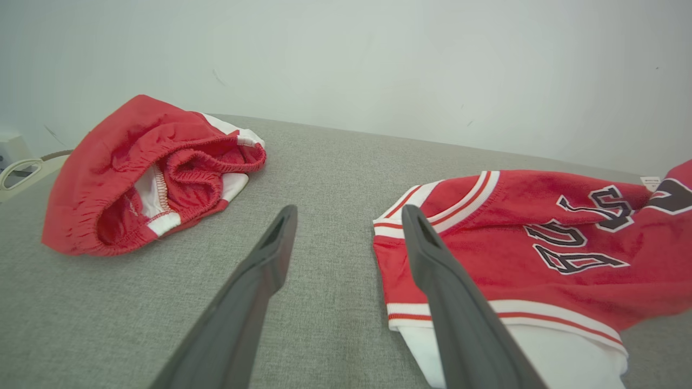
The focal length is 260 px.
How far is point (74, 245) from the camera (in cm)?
15.2
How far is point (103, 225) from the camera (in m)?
0.161
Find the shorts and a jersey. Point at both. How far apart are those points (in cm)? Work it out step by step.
Shorts: at (135, 172), depth ≈ 18.1 cm
Jersey: at (513, 242), depth ≈ 21.2 cm
Offset in the image plane ≈ 29.2 cm
Depth offset = 21.2 - 18.1 = 3.1 cm
Distance = sqrt(offset in the image plane^2 + depth offset^2) = sqrt(29.2^2 + 3.1^2) = 29.4 cm
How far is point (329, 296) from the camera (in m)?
0.168
